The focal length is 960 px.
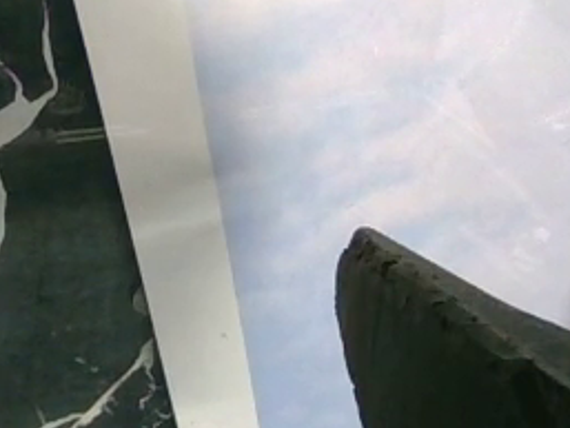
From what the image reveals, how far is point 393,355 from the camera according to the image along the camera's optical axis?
0.422 ft

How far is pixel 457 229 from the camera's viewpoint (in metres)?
0.201

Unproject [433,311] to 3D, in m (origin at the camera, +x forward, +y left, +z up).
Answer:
(0.115, -0.016, -0.011)

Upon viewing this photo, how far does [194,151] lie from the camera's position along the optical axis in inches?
6.53

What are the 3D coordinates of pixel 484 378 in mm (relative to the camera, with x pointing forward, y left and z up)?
(102, -19, -16)

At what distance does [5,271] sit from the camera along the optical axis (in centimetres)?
16.8

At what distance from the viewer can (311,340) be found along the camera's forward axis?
20.2 centimetres

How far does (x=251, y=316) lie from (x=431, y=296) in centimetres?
7.9

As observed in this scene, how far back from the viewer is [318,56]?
16.5cm

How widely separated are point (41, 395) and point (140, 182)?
2.06 inches

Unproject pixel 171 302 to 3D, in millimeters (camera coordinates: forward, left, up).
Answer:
(182, 22, -17)

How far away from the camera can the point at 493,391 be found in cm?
10.0

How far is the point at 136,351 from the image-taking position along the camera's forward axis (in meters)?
0.191

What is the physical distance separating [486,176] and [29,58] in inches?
3.68

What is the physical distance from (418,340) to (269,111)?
60mm

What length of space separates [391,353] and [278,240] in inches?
2.25

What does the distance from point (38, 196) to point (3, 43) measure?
3.0cm

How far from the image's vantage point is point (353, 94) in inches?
6.79
